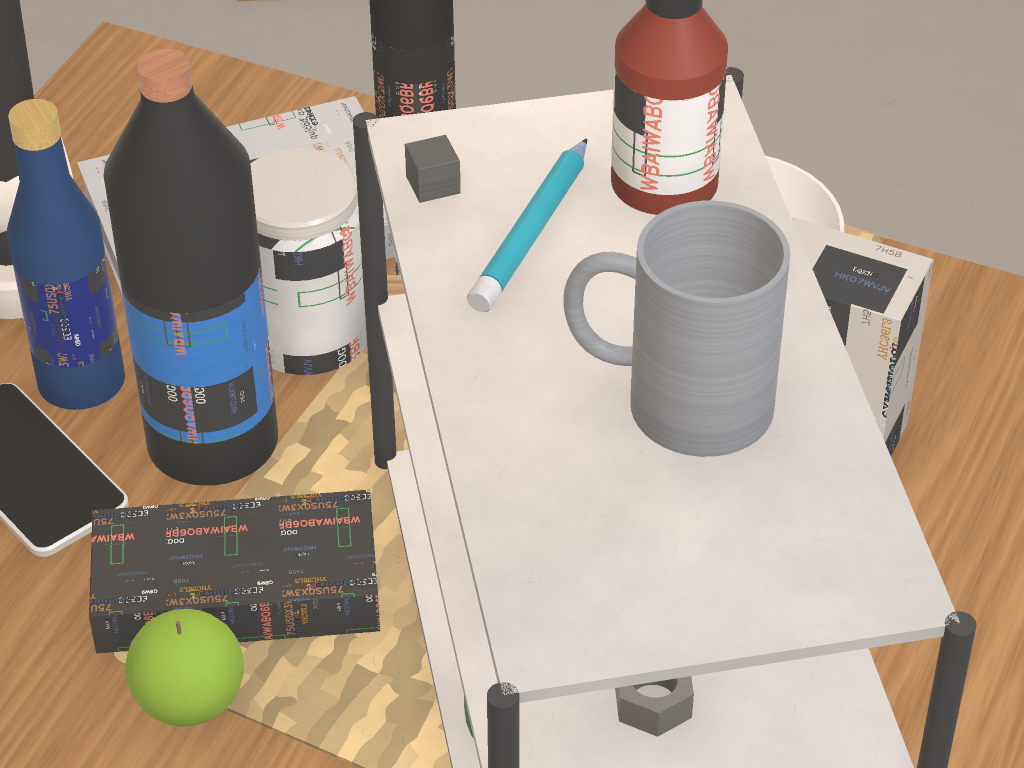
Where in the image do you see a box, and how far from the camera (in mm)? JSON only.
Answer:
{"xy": [237, 566], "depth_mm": 1494}

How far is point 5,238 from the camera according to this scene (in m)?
1.680

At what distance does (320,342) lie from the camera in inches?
64.45

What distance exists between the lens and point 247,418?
156.5cm

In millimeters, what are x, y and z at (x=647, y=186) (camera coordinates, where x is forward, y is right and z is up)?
(1331, 74, 108)

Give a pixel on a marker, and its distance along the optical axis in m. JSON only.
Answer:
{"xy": [527, 229], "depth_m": 1.315}

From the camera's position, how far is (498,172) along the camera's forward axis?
1370 millimetres

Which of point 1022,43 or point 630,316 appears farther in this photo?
point 1022,43

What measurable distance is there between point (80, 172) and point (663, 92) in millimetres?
674

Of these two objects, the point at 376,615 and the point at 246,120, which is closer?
the point at 376,615

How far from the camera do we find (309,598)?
1476 millimetres

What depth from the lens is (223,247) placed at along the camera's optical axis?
1.458 metres

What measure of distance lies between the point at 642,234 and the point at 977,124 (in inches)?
88.25

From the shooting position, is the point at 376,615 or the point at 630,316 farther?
the point at 376,615

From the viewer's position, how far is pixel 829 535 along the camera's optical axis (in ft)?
3.859

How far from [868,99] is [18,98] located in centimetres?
195.8

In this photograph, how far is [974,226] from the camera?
3.173 meters

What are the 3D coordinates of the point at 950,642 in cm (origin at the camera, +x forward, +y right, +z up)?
(113.8, 20.5, -12.1)

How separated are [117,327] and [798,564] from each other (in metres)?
0.635
